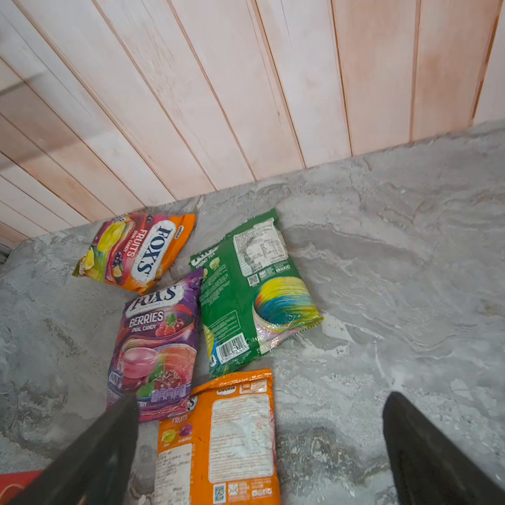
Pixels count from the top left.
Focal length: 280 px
Looking at the frame, which way is the green packet at (258, 306) from the orange packet at (216, 461), up or down? -> up
Is a gripper opening of 7.5 centimeters too small to fit around the green packet at (258, 306)? Reply YES or NO. -> YES
